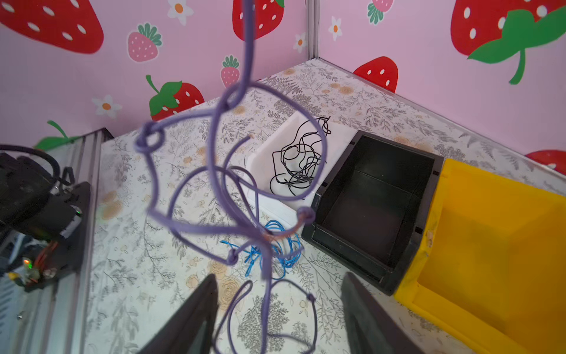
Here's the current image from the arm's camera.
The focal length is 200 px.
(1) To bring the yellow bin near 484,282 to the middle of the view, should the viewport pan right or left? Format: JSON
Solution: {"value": "right"}
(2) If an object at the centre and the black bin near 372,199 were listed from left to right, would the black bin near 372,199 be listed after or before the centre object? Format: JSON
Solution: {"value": "after"}
